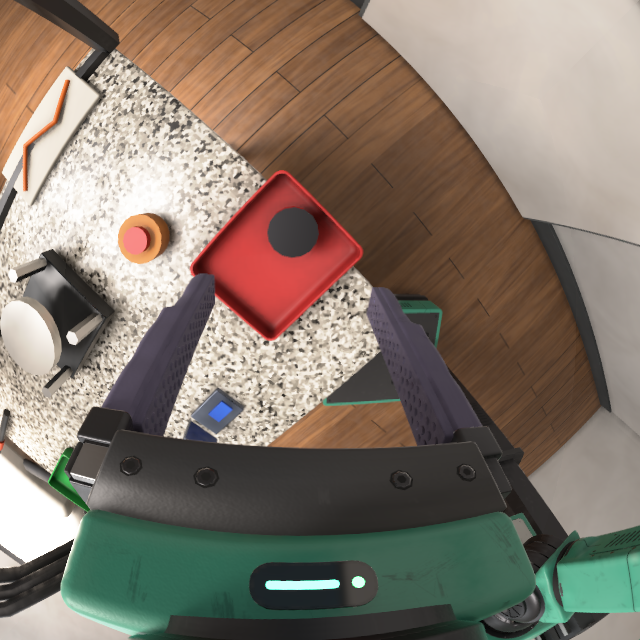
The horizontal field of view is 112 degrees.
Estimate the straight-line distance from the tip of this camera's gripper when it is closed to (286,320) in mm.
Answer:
191

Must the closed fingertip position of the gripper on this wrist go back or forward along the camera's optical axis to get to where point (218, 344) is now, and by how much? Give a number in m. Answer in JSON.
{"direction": "forward", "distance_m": 0.201}

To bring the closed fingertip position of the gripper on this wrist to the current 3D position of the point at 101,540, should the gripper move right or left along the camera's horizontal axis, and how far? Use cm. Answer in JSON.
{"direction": "left", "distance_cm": 2.1}

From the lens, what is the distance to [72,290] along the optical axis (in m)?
0.299

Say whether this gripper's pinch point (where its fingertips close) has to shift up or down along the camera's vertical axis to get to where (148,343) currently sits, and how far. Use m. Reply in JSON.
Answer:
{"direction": "down", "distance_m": 0.021}

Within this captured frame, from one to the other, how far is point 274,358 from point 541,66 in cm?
93.5

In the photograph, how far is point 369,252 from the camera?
127.7 cm

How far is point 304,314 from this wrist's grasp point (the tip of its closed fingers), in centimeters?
19.8

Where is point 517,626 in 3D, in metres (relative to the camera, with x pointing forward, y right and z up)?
(0.212, 0.235, -0.365)

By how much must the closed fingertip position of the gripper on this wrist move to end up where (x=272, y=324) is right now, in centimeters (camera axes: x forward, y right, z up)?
(19.5, -3.9, -1.8)

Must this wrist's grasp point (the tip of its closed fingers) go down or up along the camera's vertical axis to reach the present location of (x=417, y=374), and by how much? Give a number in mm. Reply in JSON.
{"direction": "down", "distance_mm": 31}

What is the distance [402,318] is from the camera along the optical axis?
13.9 cm

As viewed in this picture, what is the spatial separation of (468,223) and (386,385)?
772 millimetres

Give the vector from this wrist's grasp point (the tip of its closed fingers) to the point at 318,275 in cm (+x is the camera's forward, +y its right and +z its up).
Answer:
(18.0, 1.2, 3.5)

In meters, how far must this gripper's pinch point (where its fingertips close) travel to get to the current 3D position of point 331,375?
0.246

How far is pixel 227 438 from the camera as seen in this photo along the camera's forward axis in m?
0.421

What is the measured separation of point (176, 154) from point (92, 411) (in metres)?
0.306

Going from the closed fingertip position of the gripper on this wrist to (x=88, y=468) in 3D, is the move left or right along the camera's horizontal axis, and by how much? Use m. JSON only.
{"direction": "left", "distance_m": 0.037}

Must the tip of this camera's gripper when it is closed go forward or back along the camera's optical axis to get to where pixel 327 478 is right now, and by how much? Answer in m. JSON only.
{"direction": "back", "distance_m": 0.111}

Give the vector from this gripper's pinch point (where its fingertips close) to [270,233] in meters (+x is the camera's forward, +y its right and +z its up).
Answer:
(0.126, -0.032, 0.067)
